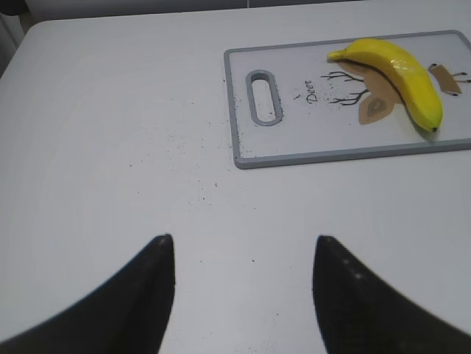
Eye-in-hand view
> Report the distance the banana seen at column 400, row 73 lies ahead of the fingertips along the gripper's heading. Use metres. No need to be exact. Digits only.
0.37
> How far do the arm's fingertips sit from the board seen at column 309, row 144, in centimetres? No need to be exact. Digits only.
32
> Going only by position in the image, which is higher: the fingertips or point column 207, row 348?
the fingertips
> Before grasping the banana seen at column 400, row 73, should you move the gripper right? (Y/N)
Y
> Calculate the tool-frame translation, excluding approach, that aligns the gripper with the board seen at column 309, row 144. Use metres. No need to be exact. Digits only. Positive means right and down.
0.08, 0.05
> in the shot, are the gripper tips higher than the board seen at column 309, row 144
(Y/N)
N
